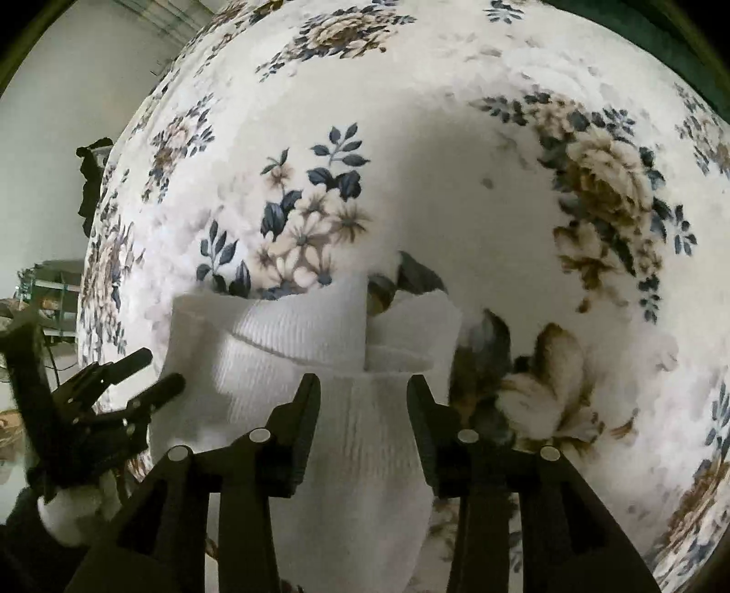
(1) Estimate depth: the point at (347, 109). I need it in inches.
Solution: 9.4 inches
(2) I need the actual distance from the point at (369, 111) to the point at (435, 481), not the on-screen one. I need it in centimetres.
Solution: 29.7 centimetres
